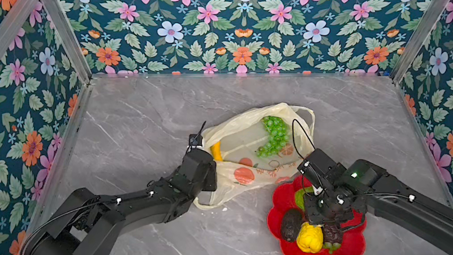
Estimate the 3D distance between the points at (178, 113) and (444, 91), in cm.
85.5
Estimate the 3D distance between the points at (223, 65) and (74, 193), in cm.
82.1
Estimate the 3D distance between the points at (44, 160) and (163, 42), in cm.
54.0
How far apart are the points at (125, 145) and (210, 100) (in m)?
0.324
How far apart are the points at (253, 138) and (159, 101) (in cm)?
36.2
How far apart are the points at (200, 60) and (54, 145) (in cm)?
57.8
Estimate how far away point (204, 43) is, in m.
1.164
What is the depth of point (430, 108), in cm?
108.4
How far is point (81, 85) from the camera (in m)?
1.255
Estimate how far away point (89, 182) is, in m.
0.967
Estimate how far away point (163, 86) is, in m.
1.201
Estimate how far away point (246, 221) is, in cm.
89.1
